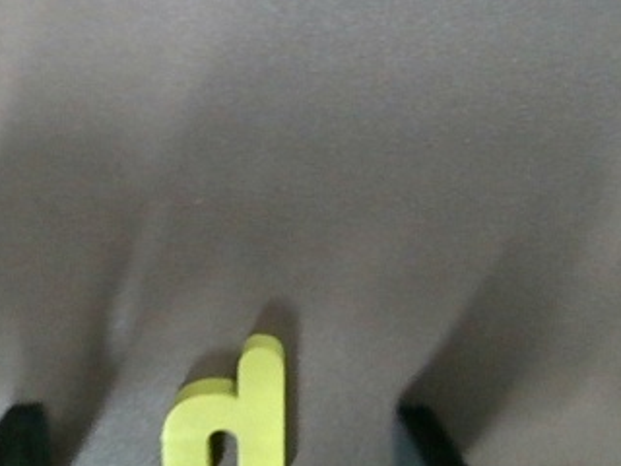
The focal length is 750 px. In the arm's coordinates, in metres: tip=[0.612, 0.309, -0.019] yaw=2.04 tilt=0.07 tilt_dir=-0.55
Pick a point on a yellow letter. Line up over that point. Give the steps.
Yellow letter: pixel (249, 406)
Going straight down, the gripper lands at: (222, 426)
Gap right in the picture ≈ 0.007 m
Gap up in the picture ≈ 0.017 m
Picture right, in the arm's axes = (cos(yaw), sin(yaw)) = (cos(2.04), sin(2.04)) = (-0.452, 0.892)
Picture up, in the arm's axes = (-sin(yaw), cos(yaw)) = (-0.892, -0.452)
Move = gap right × picture right + gap up × picture up = 0.007 × (-0.452, 0.892) + 0.017 × (-0.892, -0.452) = (-0.018, -0.001) m
Target = tip + move = (0.612, 0.309) + (-0.018, -0.001) = (0.594, 0.308) m
Length of the move = √((-0.018)² + (-0.001)²) = 0.018 m
Lined up already (within 0.02 m)? 0.018 < 0.02, so yes
